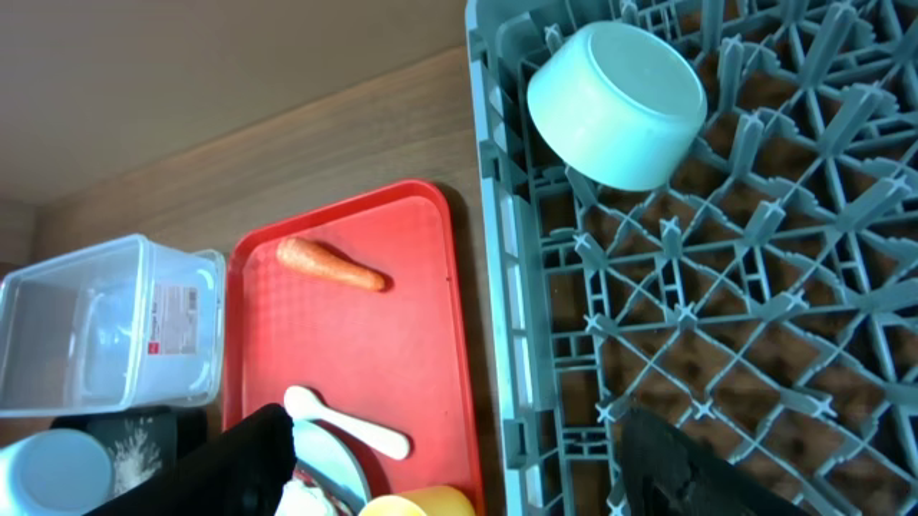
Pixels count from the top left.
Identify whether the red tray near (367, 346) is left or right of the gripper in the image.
Left.

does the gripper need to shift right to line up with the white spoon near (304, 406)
No.

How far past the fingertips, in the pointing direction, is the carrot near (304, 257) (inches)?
14 in.

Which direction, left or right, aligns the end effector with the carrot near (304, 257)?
Left.

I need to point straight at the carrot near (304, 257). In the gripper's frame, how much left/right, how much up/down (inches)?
Left 6 in; down 5 in.

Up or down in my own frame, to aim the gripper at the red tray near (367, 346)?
Down.

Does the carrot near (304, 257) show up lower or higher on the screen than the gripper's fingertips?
Higher.

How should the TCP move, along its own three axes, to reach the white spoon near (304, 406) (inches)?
Left 6 in; down 10 in; forward 11 in.

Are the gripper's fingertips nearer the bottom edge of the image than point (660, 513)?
No.

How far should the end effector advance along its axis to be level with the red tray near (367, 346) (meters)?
0.31 m.

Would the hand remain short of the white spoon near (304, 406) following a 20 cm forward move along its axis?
Yes.

